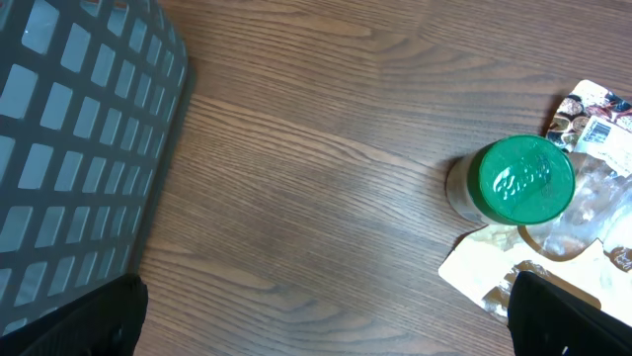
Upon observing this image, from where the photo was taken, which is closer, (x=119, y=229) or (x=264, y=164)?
(x=119, y=229)

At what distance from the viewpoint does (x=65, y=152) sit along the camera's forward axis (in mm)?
193

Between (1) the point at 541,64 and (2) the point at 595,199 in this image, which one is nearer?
(2) the point at 595,199

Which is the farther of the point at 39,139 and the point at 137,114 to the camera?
the point at 137,114

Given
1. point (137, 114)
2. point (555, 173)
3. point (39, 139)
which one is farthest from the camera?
point (137, 114)

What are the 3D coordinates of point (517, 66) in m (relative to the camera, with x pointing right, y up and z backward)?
(0.202, 0.113, -0.320)

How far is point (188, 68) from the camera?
1.067ft

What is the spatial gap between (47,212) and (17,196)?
0.024 meters

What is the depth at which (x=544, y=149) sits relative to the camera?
0.227 metres

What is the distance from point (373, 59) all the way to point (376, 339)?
0.919 feet

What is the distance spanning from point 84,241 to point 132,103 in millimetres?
107

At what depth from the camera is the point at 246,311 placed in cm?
32.0

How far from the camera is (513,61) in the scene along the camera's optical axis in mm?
321

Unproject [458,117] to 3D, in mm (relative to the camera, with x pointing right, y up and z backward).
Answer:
(142, 62, -321)

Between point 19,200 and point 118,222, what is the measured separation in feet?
0.321

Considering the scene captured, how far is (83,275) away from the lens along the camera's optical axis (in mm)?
237

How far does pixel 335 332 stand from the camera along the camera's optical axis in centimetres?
30.9

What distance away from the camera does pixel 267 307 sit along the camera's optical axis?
1.046ft

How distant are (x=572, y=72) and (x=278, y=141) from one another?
0.301 meters

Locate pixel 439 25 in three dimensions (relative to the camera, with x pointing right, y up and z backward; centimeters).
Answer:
(12.9, 16.1, -33.4)

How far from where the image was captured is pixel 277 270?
1.056 ft

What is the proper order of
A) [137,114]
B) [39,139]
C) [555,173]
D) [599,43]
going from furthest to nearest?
[599,43] > [137,114] > [555,173] > [39,139]

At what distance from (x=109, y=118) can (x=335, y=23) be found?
242 mm
